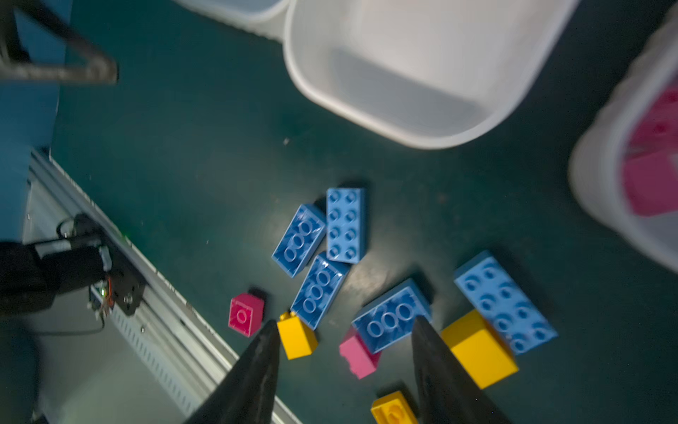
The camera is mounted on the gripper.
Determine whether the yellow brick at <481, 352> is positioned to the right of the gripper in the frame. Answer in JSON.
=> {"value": true}
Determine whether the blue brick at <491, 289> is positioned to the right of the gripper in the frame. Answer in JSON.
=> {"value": true}
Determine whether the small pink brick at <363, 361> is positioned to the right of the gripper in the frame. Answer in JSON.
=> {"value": true}
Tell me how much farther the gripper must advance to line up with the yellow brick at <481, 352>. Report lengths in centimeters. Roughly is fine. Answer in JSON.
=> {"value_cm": 4}
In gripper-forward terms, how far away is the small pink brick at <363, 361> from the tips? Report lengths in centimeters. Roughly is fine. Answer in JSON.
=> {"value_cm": 6}
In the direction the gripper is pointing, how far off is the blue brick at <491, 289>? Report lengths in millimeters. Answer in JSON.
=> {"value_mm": 67}
